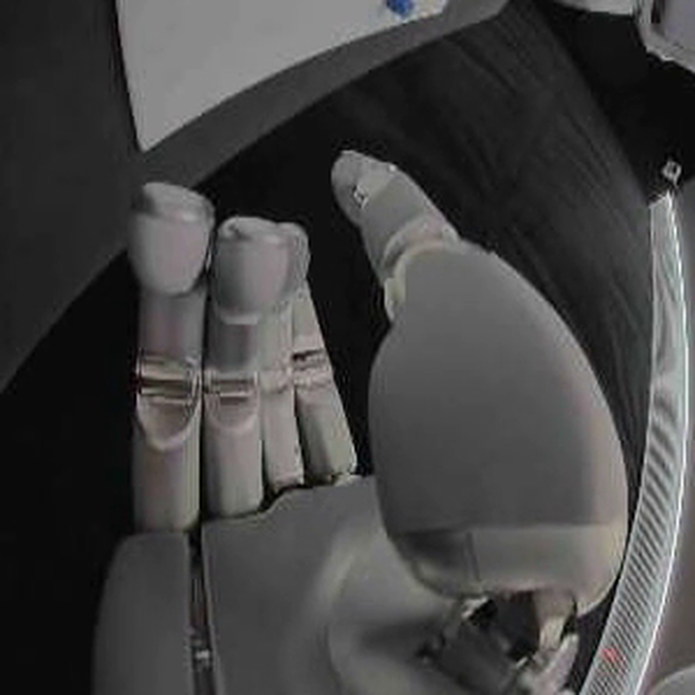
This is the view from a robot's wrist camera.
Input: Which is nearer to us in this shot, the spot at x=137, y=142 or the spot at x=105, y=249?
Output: I'd say the spot at x=137, y=142.
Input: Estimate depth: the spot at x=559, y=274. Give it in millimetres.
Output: About 975 mm from the camera.
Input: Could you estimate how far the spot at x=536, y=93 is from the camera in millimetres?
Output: Roughly 1200 mm.
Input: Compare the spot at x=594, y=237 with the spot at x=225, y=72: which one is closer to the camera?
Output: The closer one is the spot at x=225, y=72.
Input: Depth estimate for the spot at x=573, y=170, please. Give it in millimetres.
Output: It's roughly 1194 mm from the lens.
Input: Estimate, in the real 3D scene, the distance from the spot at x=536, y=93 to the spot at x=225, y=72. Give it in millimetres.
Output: I'd say 1735 mm.
